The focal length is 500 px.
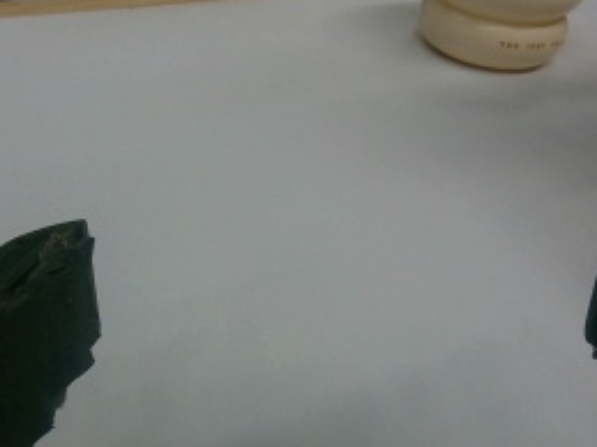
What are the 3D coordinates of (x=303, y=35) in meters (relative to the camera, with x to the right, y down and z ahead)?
(0.003, -0.137, 0.364)

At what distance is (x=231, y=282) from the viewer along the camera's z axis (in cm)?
18.9

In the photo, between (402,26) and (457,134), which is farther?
(402,26)

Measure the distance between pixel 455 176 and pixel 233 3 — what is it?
0.256m

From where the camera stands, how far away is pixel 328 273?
196 millimetres

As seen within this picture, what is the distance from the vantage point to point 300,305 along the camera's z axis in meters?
0.183

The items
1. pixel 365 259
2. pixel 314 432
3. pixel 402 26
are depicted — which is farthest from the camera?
pixel 402 26

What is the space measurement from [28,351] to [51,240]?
0.019 metres

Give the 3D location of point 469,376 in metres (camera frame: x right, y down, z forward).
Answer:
(0.057, 0.051, 0.166)

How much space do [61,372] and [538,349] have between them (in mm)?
159

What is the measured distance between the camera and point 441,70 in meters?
0.336

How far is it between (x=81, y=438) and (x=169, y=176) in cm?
12.4

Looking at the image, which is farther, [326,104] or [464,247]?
[326,104]

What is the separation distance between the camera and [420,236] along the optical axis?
0.706 feet

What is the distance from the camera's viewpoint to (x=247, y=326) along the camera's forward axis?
0.574 ft

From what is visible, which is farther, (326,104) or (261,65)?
(261,65)

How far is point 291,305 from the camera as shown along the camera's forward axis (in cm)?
18.3

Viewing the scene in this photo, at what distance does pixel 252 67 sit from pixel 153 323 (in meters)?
0.201

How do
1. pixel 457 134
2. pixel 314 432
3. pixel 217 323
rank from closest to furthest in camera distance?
pixel 314 432
pixel 217 323
pixel 457 134

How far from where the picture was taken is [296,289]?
7.42 inches

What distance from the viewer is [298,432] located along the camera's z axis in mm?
149

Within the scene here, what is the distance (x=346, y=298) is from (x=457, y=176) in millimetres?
101

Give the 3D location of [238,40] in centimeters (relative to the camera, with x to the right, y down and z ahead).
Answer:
(-4.2, -12.9, 35.2)
